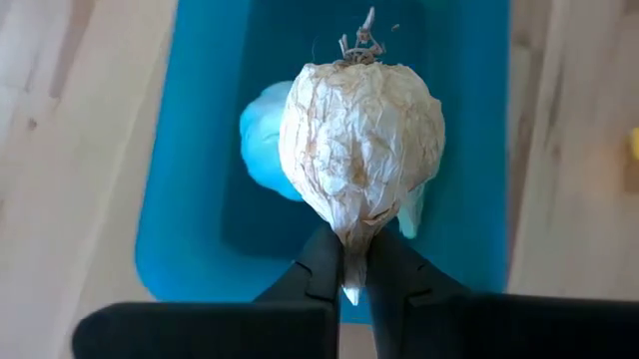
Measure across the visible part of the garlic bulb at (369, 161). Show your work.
Actual size: about 4.7 cm
Endpoints: (302, 195), (444, 125)
Size in the image = sqrt((444 - 302)^2 + (195 - 125)^2) = 158 px
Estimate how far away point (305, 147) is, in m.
0.09
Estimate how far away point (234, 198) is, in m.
0.17
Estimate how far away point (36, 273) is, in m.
0.17
